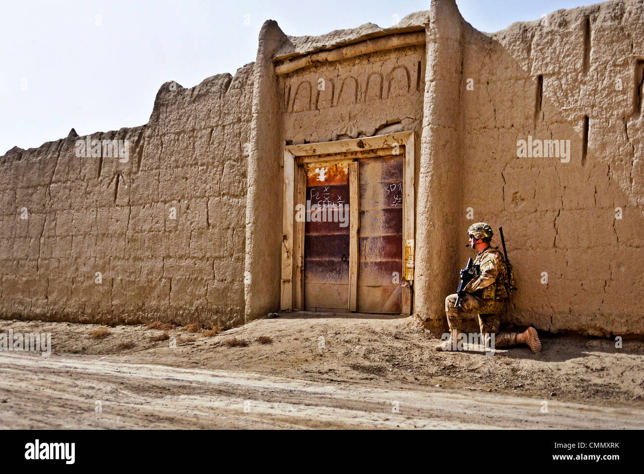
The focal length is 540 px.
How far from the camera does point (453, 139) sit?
243 inches

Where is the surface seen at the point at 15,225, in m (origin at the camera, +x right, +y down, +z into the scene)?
(-5.71, -0.21, 9.97)

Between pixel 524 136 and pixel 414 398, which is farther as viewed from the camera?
pixel 524 136

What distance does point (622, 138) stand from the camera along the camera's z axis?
5367 millimetres

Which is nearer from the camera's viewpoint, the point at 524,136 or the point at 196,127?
the point at 524,136

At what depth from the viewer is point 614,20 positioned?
554cm

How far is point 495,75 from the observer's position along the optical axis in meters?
6.13

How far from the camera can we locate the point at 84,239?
902cm

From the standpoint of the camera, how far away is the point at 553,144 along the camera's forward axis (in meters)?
5.73

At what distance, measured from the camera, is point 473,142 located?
20.3ft

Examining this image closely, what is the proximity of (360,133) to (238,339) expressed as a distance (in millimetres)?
3077

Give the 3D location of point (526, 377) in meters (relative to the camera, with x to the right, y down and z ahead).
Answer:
(1.85, 1.27, 4.86)

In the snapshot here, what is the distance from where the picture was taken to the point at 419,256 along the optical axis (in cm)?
616

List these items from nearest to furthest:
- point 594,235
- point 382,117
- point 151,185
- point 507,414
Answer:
point 507,414 → point 594,235 → point 382,117 → point 151,185

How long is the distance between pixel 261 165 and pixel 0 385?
413 centimetres

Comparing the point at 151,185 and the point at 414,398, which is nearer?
the point at 414,398

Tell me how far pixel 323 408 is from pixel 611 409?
2.10 meters

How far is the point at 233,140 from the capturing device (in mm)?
7754

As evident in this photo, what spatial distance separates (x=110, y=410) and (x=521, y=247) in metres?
4.33

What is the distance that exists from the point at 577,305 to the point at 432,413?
8.77 feet

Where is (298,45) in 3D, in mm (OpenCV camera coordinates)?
(-330, -2682, 7500)

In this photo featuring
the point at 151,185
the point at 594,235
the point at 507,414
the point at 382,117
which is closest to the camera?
the point at 507,414

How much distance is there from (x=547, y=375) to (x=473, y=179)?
233 cm
